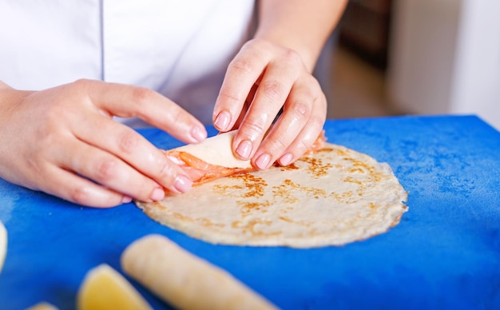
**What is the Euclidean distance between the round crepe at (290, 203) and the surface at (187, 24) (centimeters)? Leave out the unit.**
22

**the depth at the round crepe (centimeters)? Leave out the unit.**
57

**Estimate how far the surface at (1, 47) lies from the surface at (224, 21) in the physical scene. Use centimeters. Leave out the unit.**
19

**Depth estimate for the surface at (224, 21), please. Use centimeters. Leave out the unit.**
73

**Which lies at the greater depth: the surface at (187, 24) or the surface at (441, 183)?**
surface at (187, 24)

